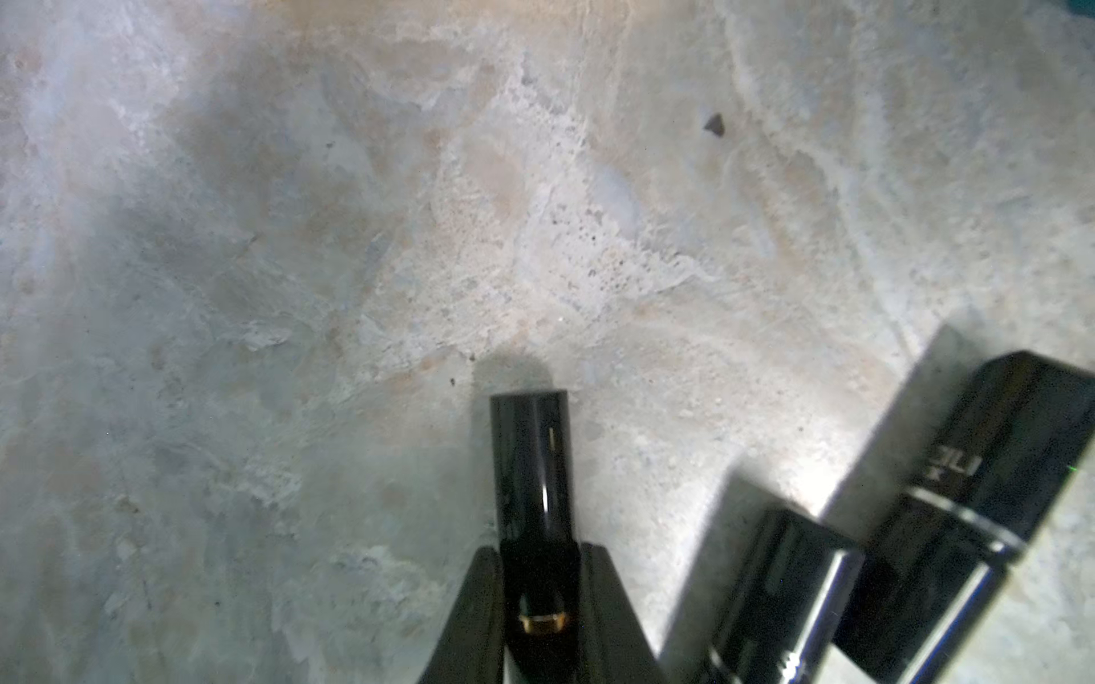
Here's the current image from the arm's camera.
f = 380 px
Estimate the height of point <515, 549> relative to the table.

around 1 inch

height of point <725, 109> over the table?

around 0 inches

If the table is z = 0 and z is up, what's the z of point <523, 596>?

around 1 inch

